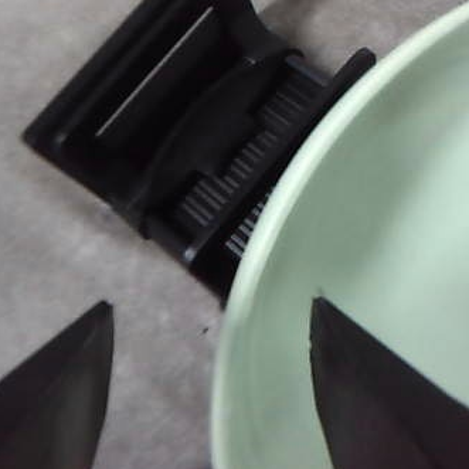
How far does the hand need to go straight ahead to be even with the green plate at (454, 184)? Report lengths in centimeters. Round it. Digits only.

6

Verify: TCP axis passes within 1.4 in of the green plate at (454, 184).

no

